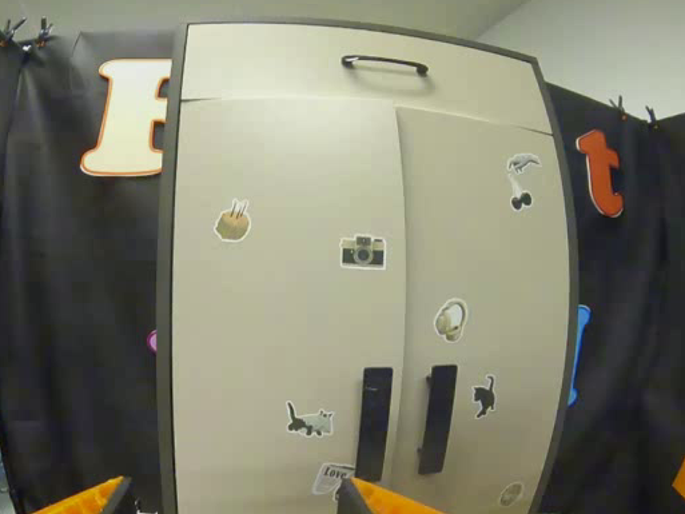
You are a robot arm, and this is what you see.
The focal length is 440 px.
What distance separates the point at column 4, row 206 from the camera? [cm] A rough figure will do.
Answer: ~66 centimetres
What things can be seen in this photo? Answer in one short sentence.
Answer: A pale cabinet with dark handles and stickers, black curtains, colourful letters, clips and orange gripper fingers.
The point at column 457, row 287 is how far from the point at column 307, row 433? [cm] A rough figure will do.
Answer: ~25 centimetres
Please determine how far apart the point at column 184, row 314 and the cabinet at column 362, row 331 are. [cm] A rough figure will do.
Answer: ~19 centimetres
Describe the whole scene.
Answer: A tall, pale cabinet with a dark frame fills most of the view, and its two doors and the top panel have dark handles. Several stickers, including a camera, headphones and cats, decorate the doors. Black curtains with large colourful letters hang behind it, and orange gripper fingers show at the bottom edge.
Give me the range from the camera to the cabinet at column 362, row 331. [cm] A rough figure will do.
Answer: ~44 centimetres
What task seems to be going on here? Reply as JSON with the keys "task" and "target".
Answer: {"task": "possibly approaching the cabinet to open it", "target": "cabinet doors"}
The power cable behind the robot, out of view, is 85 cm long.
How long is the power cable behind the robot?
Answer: 85 cm
